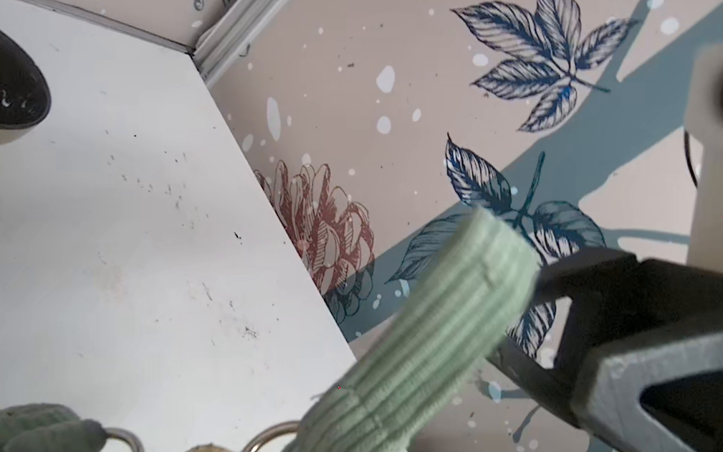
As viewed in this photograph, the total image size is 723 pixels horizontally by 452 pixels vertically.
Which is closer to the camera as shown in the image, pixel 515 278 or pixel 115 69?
pixel 515 278

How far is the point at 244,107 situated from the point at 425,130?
0.326 metres

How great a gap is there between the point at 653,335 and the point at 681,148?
0.587m

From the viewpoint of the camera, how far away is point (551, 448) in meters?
0.683

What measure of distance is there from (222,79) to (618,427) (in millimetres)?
857

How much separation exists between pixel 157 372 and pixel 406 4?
22.41 inches

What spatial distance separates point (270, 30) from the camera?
81.5 cm

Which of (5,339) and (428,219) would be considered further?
(428,219)

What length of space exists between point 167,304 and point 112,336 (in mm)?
74

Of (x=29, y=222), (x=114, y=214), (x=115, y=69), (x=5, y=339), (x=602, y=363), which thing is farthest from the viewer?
(x=115, y=69)

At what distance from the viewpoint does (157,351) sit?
43.8 cm

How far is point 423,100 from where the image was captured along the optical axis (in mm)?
722

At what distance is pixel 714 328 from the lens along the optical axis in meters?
0.120

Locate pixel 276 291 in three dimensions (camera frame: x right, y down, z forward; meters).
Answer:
(-0.115, 0.084, 0.638)

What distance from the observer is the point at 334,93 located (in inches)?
30.59

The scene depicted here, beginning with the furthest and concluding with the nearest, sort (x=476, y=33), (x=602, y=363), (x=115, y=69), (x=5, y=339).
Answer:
(x=476, y=33), (x=115, y=69), (x=5, y=339), (x=602, y=363)

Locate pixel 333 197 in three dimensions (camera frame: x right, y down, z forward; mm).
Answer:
(-47, -40, 791)

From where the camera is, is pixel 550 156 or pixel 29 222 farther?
pixel 550 156

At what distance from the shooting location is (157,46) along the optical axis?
0.730 meters

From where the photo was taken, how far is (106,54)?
0.618m

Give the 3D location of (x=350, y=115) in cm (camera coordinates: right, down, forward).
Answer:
(-2.0, -15.8, 76.9)

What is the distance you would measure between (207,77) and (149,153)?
12.53 inches

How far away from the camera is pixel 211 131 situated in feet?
2.373
